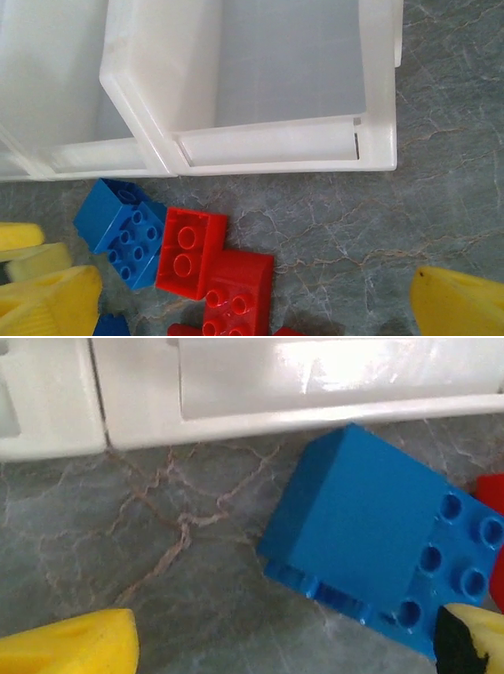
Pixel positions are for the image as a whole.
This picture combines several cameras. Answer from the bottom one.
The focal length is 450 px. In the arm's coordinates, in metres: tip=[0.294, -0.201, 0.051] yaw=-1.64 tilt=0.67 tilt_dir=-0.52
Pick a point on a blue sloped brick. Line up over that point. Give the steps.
Blue sloped brick: pixel (364, 520)
Going straight down, the gripper lands at: (240, 601)
Offset right in the picture ≈ 0.023 m
Offset up in the picture ≈ 0.023 m
Picture right, in the arm's axes = (cos(yaw), sin(yaw)) = (cos(-1.64), sin(-1.64)) = (-0.069, -0.998)
Picture up, in the arm's axes = (-sin(yaw), cos(yaw)) = (0.998, -0.069)
Move = offset right · picture right + offset up · picture up = 0.023 · (-0.069, -0.998) + 0.023 · (0.998, -0.069) = (0.021, -0.025) m
New position = tip + move = (0.294, -0.201) + (0.021, -0.025) = (0.315, -0.226) m
Length of the move = √(0.021² + (-0.025)²) = 0.033 m
Already lined up (within 0.02 m)? 0.033 ≥ 0.02, so no
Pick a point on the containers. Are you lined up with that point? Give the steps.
Containers: pixel (340, 371)
Going straight down, the gripper lands at: (240, 601)
Offset right in the picture ≈ 0.015 m
Offset up in the picture ≈ 0.057 m
Picture right, in the arm's axes = (cos(yaw), sin(yaw)) = (cos(-1.64), sin(-1.64)) = (-0.069, -0.998)
Picture up, in the arm's axes = (-sin(yaw), cos(yaw)) = (0.998, -0.069)
Move = offset right · picture right + offset up · picture up = 0.015 · (-0.069, -0.998) + 0.057 · (0.998, -0.069) = (0.056, -0.019) m
New position = tip + move = (0.294, -0.201) + (0.056, -0.019) = (0.350, -0.220) m
Length of the move = √(0.056² + (-0.019)²) = 0.059 m
Lined up (within 0.02 m)? 0.059 ≥ 0.02, so no
